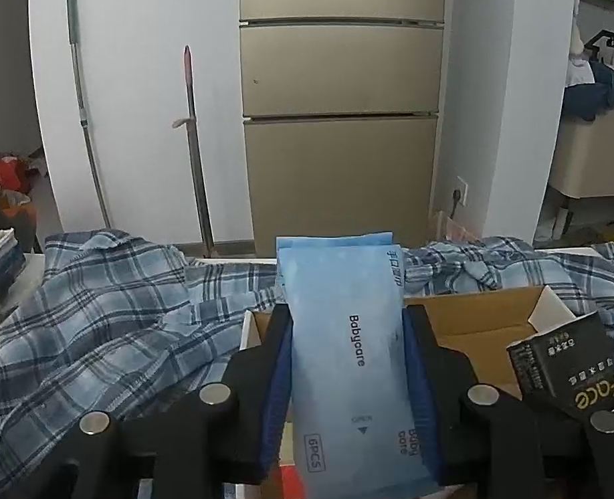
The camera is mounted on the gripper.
* **range to the spot at pixel 346,398:** 11.3 centimeters
* **range to the spot at pixel 151,371:** 25.8 centimeters
* **range to the spot at pixel 477,195:** 135.9 centimeters
* **range to the spot at pixel 554,79:** 105.6 centimeters
* **range to the spot at pixel 78,213:** 162.0 centimeters
* **range to the spot at pixel 71,276:** 32.1 centimeters
